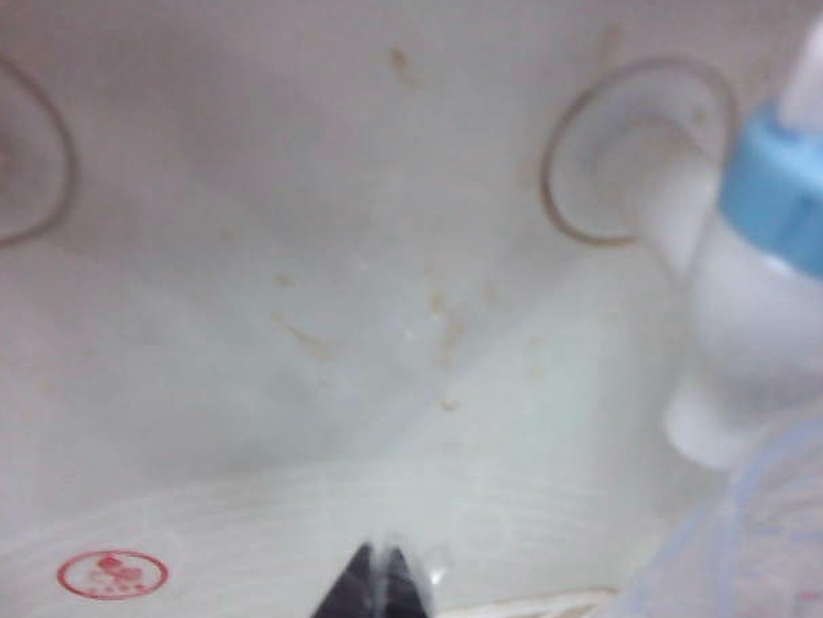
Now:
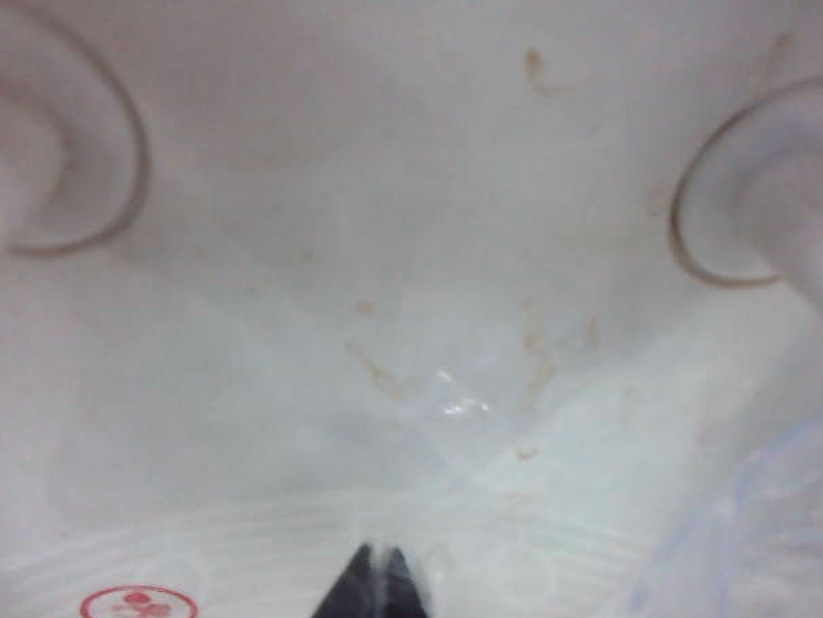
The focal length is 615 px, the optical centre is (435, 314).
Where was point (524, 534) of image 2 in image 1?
[459, 482]
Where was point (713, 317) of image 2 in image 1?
[594, 272]
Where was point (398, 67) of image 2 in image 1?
[287, 68]
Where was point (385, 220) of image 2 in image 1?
[292, 201]
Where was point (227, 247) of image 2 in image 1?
[154, 233]
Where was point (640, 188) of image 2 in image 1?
[511, 162]
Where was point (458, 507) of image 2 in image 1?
[394, 460]
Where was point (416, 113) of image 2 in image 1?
[307, 107]
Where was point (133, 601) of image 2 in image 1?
[106, 565]
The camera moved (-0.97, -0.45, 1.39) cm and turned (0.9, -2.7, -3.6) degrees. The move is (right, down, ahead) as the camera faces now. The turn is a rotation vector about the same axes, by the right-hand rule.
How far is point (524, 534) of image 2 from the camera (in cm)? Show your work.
Same point in image 1: (459, 482)
Lens distortion: small
Corrected for the turn = (459, 482) rotated by (-0.9, 2.7, 3.6) degrees = (477, 495)
Disparity in x = 477 − 524 = -47 px
Pixels from centre = 477 − 435 = 42 px
Depth = (focal length × move right − pixels from centre × move ahead) ÷ disparity = (615 × (-0.97) − 42 × 1.39) ÷ (-47) = (-596.55 − 58.38) ÷ (-47) = -654.93 ÷ (-47) = 13.9 cm
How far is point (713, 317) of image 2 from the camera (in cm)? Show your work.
Same point in image 1: (594, 272)
Lens distortion: small
Corrected for the turn = (594, 272) rotated by (-0.9, 2.7, 3.6) degrees = (627, 292)
Disparity in x = 627 − 713 = -86 px
Pixels from centre = 627 − 435 = 192 px
Depth = (focal length × move right − pixels from centre × move ahead) ÷ disparity = (615 × (-0.97) − 192 × 1.39) ÷ (-86) = (-596.55 − 266.88) ÷ (-86) = -863.43 ÷ (-86) = 10.0 cm
